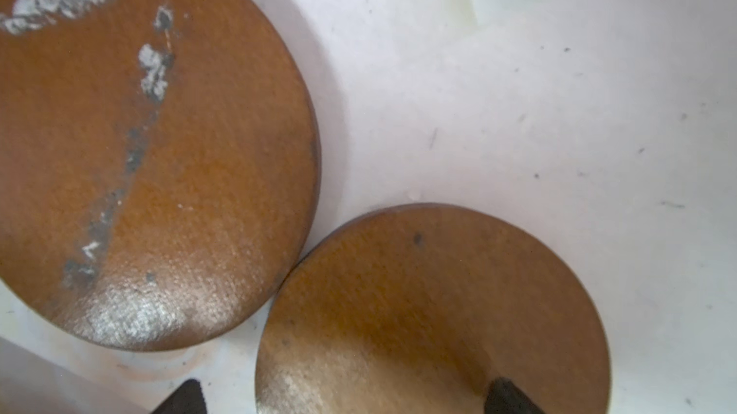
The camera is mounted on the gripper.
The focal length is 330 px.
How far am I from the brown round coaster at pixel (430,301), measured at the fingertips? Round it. 4 cm
